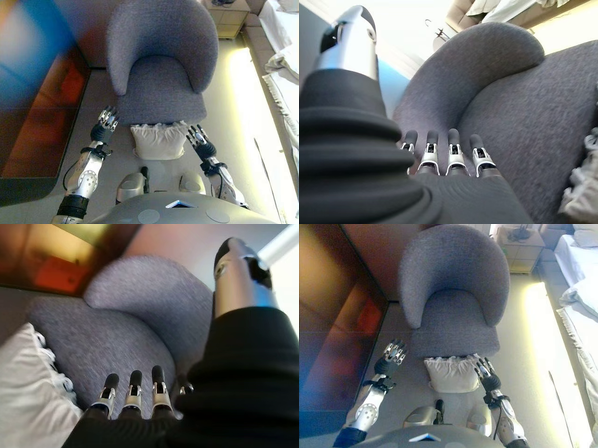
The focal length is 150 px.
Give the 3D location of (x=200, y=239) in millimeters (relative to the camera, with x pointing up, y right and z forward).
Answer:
(584, 309, 952)

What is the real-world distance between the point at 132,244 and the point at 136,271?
0.66 m

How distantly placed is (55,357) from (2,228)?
0.72 m

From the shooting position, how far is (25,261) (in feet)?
2.79

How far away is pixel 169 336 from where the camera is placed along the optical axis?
0.89 meters

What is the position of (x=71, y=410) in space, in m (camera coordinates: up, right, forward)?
(-0.182, -0.190, 0.372)

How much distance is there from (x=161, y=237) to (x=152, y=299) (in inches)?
21.01

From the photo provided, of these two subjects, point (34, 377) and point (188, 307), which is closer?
point (34, 377)

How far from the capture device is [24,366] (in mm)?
365

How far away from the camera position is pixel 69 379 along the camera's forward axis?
0.44m

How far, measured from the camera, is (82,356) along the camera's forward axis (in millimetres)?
442

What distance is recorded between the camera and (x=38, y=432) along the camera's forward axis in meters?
0.32

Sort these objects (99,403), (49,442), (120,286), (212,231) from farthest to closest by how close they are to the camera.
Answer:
(212,231) → (120,286) → (49,442) → (99,403)

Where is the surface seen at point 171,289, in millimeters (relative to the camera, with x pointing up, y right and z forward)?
(250, 119, 837)

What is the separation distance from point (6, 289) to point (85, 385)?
859 millimetres

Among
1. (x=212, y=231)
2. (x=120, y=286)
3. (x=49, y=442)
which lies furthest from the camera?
(x=212, y=231)

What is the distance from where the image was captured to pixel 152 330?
89.1cm

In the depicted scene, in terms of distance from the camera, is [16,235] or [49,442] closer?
[49,442]

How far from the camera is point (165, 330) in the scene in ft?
2.96

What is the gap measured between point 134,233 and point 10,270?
81.3 centimetres

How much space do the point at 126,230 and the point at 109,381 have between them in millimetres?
1221

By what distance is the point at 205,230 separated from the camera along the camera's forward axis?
3.059ft

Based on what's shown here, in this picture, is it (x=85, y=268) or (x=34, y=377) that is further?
(x=85, y=268)
